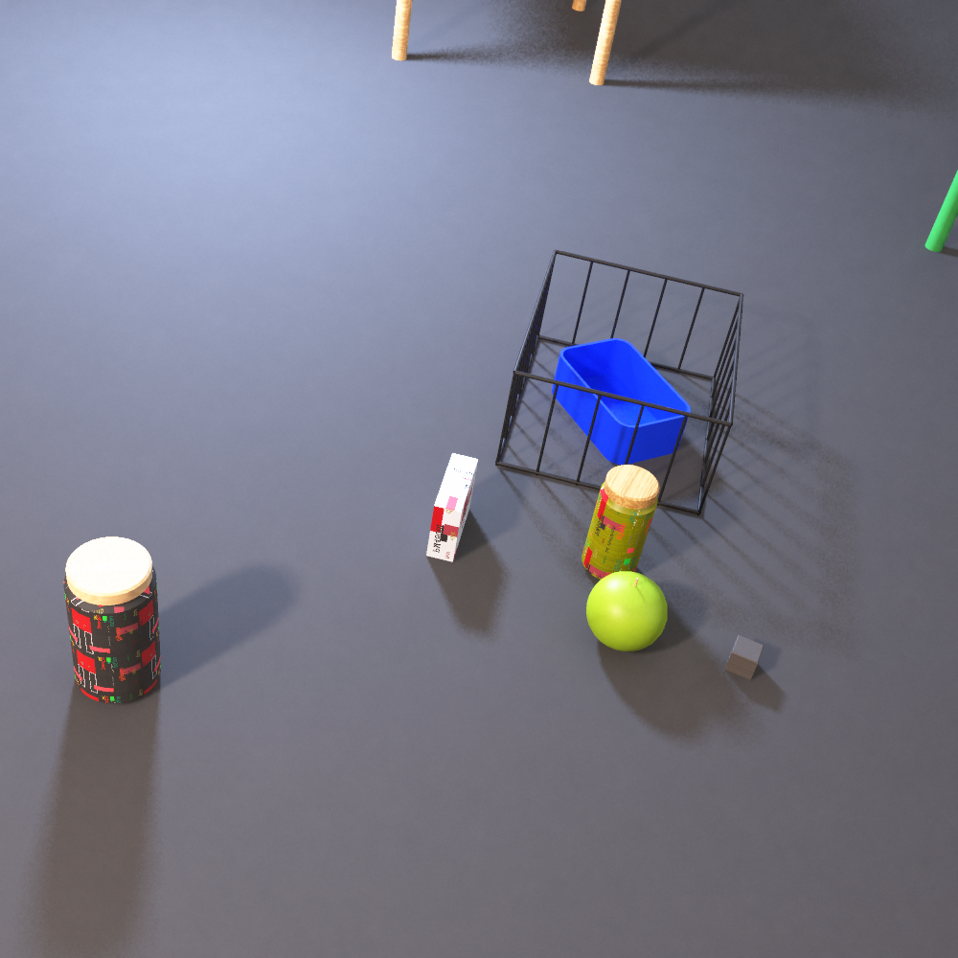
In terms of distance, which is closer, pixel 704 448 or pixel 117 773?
pixel 117 773

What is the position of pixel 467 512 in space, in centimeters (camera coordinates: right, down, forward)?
(-1.3, 3.7, 133.8)

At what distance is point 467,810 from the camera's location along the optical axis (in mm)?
1071

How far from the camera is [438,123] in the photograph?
209.4 centimetres

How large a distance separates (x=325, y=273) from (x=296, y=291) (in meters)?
0.064

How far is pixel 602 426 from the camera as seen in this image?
1462mm

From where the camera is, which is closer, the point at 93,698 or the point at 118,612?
the point at 118,612

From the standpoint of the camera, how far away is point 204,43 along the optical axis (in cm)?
220.5

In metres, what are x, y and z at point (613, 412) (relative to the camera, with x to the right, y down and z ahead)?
(0.171, -0.084, 1.536)

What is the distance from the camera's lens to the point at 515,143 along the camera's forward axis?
2078 mm

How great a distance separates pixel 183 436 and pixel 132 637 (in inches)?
15.43

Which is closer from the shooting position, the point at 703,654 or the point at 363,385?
the point at 703,654

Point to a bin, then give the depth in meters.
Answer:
(625, 379), 1.582 meters

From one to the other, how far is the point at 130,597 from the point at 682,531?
64.4 centimetres

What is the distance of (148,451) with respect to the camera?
53.69 inches

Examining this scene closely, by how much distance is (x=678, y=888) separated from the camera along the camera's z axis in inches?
41.06

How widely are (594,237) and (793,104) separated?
75.9 cm

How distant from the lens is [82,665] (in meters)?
1.071
